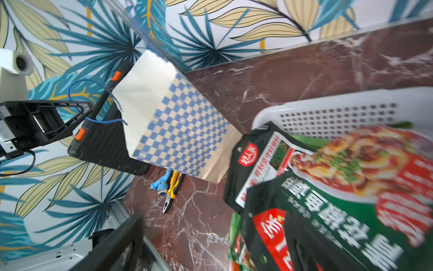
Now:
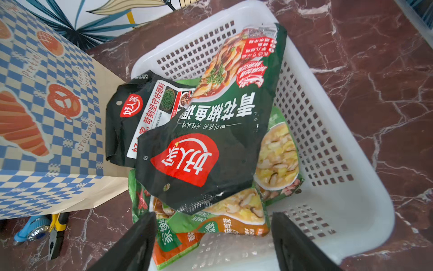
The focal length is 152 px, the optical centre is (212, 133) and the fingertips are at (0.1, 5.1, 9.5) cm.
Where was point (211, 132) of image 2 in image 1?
[321, 237]
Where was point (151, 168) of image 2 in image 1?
[252, 227]
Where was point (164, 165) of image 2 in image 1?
[263, 230]
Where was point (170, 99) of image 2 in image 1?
[281, 154]
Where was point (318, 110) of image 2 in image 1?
out of view
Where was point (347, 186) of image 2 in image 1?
out of view
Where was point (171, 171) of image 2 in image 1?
[270, 246]
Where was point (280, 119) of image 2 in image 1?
out of view
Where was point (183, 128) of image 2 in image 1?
[289, 203]
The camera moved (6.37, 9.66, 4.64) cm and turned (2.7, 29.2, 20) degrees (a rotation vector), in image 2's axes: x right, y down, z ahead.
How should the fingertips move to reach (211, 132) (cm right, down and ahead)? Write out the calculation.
Match in image 1: (321, 237)
Lens distortion: small, but non-square pixels can throw off triangulation
Depth by eye: about 18.0 cm
Right of the camera = (x - centre x) * depth / focal length = (211 - 212) * 18.0 / 152 = -0.1 cm
Down from the camera = (y - centre y) * depth / focal length = (132 - 133) * 18.0 / 152 = -0.1 cm
Offset = (right, down, depth) - fingertips = (-0.1, -0.1, 18.0) - (0.1, 5.1, 9.5) = (-0.2, -5.2, 8.5) cm
Between the fingers? no
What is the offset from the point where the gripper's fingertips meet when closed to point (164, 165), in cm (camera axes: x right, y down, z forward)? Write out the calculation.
Match in image 1: (263, 230)
Lens distortion: small
Without the rotation = (263, 230) rotated by (-2.7, -29.2, -20) degrees = (215, 222)
Shift in y = 222 - 165 = 57 px
Pixels from centre = 222 - 133 = 89 px
Depth = (focal length * move down - pixels from centre * move ahead) / shift = (152 * 9.66 - 89 * 4.64) / 57 = (1468.32 - 412.96) / 57 = 1055.36 / 57 = 18.5 cm
Right of the camera: about -5.9 cm
Down from the camera: about 3.6 cm
Offset = (right, down, depth) - fingertips = (-5.9, 3.6, 18.5) - (0.1, 5.1, 9.5) = (-6.0, -1.5, 9.0) cm
Between the fingers? no
